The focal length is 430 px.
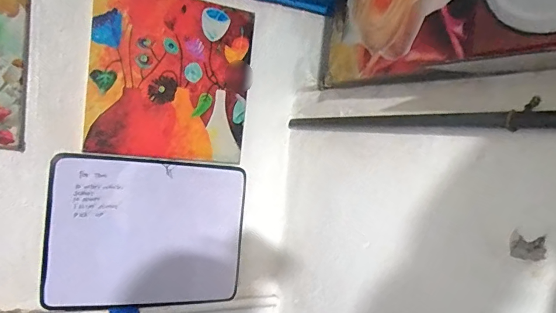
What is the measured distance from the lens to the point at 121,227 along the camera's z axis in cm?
83.4

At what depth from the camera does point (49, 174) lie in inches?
29.34

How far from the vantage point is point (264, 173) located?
979mm

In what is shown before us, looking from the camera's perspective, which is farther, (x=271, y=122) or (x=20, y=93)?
(x=271, y=122)

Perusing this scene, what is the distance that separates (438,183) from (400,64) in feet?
0.598

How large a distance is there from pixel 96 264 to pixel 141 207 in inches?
5.54

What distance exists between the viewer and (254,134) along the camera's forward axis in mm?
944

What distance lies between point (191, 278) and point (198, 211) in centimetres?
14.7

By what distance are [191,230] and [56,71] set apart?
0.408 metres

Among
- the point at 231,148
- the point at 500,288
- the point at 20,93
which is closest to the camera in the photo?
the point at 500,288

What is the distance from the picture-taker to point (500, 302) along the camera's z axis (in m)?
0.546

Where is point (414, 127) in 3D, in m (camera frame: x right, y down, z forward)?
(0.216, -0.045, 0.709)

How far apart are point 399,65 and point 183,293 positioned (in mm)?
626

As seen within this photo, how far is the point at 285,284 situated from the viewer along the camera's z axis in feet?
3.247

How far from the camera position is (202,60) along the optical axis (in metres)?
0.862

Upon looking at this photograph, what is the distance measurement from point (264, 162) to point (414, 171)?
368 mm

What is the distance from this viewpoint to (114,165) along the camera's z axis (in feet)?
2.643

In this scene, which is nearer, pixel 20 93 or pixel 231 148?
pixel 20 93

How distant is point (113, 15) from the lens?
0.776 meters

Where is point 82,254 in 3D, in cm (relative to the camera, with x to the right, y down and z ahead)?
(-37.8, 18.8, 80.2)

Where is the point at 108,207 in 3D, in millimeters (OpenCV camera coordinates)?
(-329, 98, 811)

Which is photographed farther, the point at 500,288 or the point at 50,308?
the point at 50,308

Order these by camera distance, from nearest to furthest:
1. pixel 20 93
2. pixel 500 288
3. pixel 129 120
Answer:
1. pixel 500 288
2. pixel 20 93
3. pixel 129 120
